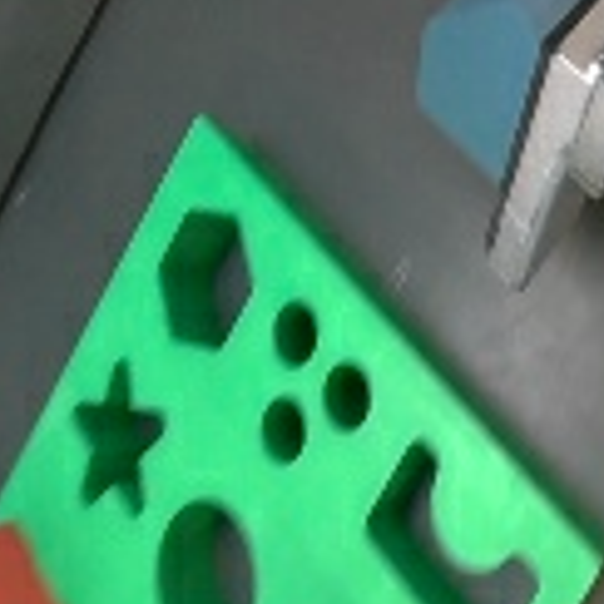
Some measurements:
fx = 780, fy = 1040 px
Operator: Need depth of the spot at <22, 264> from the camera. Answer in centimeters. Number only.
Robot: 48.4
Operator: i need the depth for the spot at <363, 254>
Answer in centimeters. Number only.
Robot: 38.7
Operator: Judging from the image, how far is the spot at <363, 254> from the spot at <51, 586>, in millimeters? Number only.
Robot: 198
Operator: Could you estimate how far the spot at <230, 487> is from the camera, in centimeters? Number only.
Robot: 35.3
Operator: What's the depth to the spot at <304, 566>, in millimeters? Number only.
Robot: 336
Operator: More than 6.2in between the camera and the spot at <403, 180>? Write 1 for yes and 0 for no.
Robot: 1
